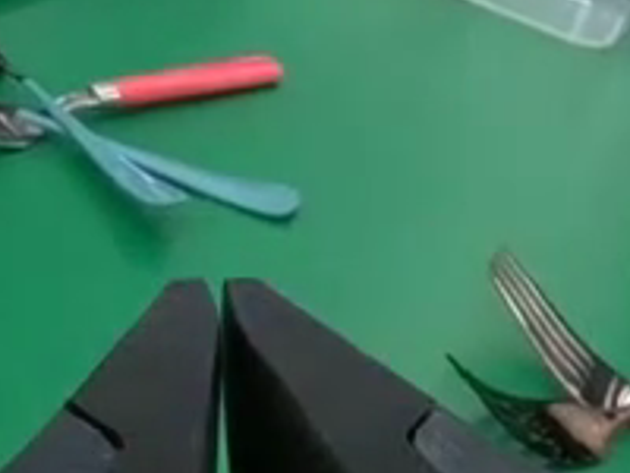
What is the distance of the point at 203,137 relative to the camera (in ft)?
1.363

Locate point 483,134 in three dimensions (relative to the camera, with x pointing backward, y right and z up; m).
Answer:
(-0.490, 0.074, 0.048)

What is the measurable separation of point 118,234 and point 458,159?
17.6 centimetres

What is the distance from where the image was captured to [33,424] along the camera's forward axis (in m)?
0.266

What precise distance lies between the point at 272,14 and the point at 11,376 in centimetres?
31.3

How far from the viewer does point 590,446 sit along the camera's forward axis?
32.4cm

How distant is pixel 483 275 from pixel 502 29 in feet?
0.855

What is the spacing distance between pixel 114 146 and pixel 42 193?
0.039 m

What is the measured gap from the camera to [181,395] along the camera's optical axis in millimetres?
77

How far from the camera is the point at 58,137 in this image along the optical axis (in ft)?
1.250

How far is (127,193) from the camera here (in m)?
0.364

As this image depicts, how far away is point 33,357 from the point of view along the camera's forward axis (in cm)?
28.6

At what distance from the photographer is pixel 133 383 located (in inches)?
3.13

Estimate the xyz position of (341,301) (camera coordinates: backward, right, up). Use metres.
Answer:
(-0.351, 0.007, -0.021)

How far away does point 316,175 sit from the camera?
1.359 feet

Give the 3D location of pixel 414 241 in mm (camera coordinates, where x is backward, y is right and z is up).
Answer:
(-394, 34, -1)

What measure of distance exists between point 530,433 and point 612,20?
35.7 centimetres
